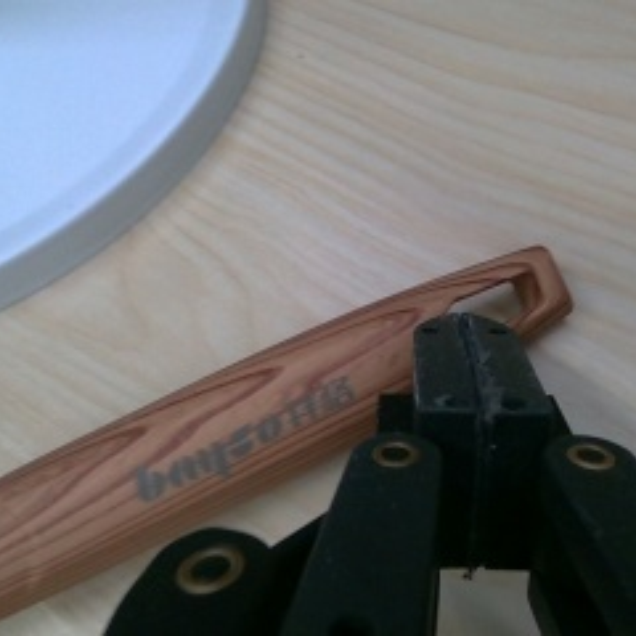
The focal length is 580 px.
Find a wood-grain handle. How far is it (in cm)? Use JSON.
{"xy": [120, 491], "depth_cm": 8.3}
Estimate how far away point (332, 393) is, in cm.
9.0
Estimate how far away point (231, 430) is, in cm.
8.7
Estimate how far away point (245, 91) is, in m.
0.164
